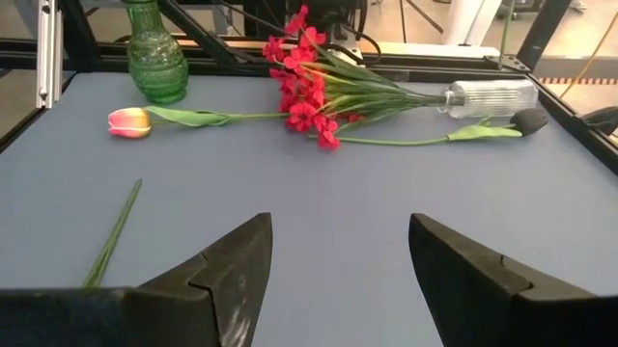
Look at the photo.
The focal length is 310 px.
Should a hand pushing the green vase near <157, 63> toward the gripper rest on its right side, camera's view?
No.
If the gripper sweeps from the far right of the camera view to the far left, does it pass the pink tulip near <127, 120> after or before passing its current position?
After.
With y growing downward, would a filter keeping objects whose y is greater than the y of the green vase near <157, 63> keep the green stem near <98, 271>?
Yes.
